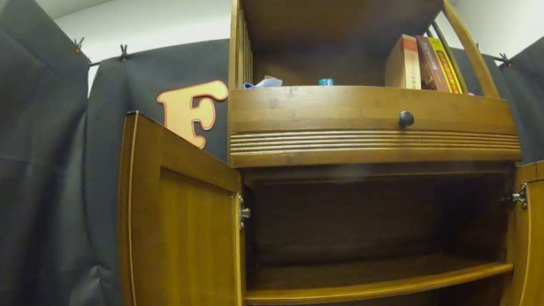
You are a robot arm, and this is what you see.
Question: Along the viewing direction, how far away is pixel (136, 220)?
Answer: The depth is 15.4 centimetres.

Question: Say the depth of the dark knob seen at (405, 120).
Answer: Estimated at 42.9 centimetres.

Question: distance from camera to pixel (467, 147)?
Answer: About 43.0 centimetres.

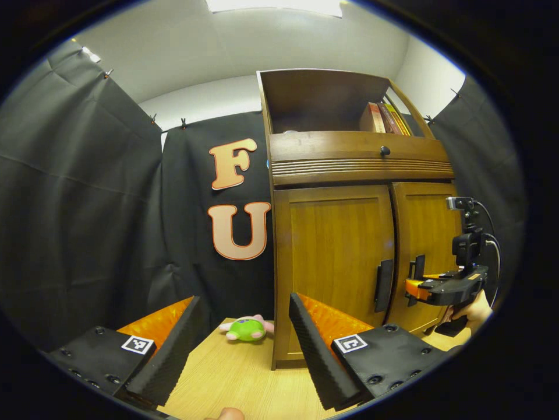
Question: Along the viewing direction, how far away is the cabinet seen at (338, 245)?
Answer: The depth is 39.3 centimetres.

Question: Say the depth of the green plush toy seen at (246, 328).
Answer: Estimated at 58.5 centimetres.

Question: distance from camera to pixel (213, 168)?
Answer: About 97.7 centimetres.

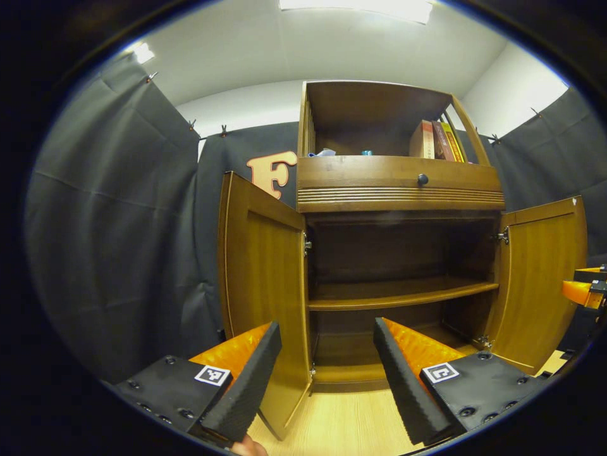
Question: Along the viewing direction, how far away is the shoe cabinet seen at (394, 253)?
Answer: The depth is 70.3 centimetres.

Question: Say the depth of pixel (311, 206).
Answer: Estimated at 43.1 centimetres.

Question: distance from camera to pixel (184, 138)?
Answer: About 87.3 centimetres.

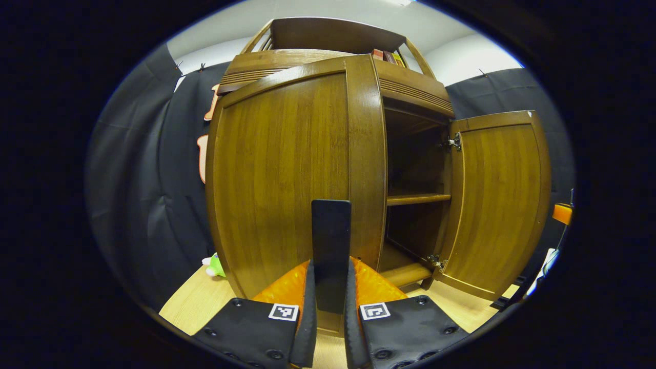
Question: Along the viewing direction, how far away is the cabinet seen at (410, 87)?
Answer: The depth is 28.5 centimetres.

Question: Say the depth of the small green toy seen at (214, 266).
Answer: Estimated at 43.6 centimetres.

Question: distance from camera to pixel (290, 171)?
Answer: About 17.9 centimetres.

